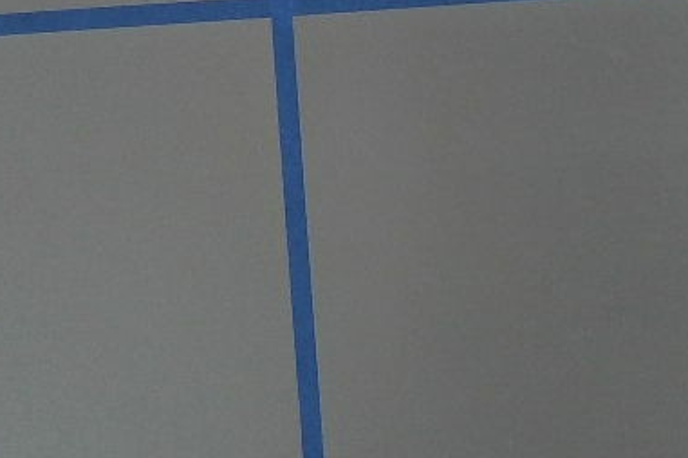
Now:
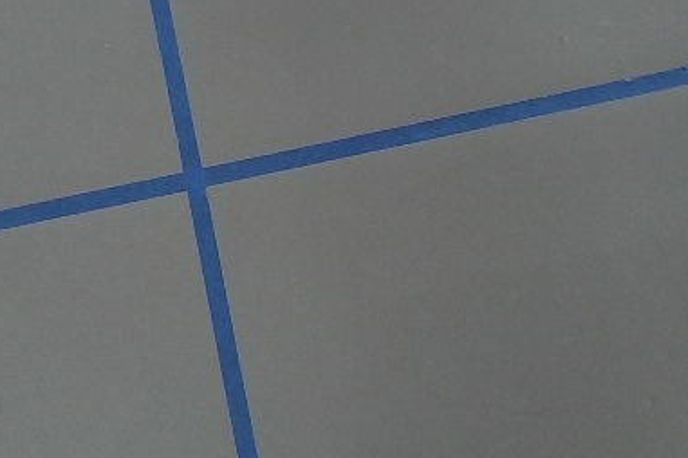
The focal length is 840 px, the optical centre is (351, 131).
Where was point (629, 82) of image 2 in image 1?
out of view
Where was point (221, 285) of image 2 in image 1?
[296, 125]
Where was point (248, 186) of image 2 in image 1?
[339, 22]
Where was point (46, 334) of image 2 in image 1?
[101, 150]
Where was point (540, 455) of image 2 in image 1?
[612, 351]
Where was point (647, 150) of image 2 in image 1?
out of view
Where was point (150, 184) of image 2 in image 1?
[232, 4]
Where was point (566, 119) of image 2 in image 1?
out of view
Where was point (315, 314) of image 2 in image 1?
[394, 171]
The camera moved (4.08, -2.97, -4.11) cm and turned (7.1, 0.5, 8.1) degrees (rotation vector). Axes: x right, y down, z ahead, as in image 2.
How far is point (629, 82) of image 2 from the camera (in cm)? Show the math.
In image 1: out of view, so can't triangulate
Depth by eye ~ 44.4 cm
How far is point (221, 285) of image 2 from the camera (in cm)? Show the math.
In image 1: (296, 125)
Lens distortion: small
Without the rotation = (296, 125) rotated by (-7.1, -0.5, -8.1) degrees = (295, 238)
Shift in x = 295 - 221 = 74 px
Pixels from centre = 295 - 351 = -56 px
Depth = (focal length * move right - pixels from centre * move ahead) / shift = (840 * 4.08 - (-56) * (-4.11)) / 74 = (3427.2 - 230.16) / 74 = 3197.04 / 74 = 43.2 cm
